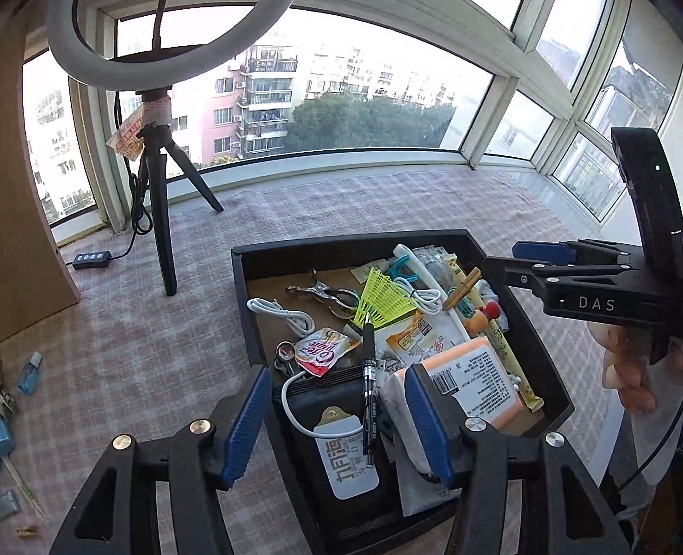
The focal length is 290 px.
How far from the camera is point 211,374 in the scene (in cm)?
24.4

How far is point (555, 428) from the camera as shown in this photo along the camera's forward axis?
226 mm

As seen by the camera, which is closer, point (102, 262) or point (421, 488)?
point (421, 488)

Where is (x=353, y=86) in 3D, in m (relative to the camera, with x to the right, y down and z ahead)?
(0.024, -0.359, 0.445)

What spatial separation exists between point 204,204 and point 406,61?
470mm

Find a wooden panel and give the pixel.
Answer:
[11, 212]

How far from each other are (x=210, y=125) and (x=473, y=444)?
48.4cm

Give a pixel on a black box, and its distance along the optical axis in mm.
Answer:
(270, 254), 307 mm

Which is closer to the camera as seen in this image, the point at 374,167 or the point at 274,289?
the point at 274,289

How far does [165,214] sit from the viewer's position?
0.257 meters

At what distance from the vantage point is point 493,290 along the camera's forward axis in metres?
0.371

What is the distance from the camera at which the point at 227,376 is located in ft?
0.812

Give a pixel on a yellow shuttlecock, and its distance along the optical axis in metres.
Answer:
(384, 298), 0.282 metres

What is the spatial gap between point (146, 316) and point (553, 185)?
61.32 inches

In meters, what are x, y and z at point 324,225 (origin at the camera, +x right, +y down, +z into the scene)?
(-0.025, -0.077, 0.418)

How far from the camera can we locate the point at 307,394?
0.217m

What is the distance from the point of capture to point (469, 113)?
25.41 inches

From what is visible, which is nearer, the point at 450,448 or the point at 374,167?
the point at 450,448

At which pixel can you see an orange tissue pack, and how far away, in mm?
(478, 374), 209 mm

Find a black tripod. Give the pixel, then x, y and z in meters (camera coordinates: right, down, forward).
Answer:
[159, 203], at (-0.189, -0.080, 0.246)

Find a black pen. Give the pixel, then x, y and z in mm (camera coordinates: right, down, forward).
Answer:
[370,374], at (24, 81, 226)

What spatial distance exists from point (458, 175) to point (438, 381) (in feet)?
2.129

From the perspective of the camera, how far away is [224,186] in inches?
16.49
